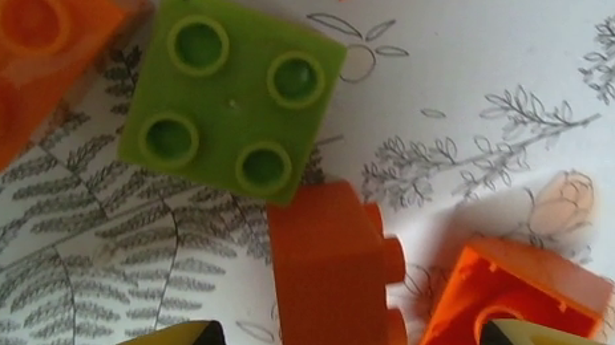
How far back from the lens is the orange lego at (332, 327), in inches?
3.6 in from the camera.
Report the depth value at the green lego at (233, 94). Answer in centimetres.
Roughly 8.6 cm.
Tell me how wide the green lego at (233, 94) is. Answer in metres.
0.031 m wide.
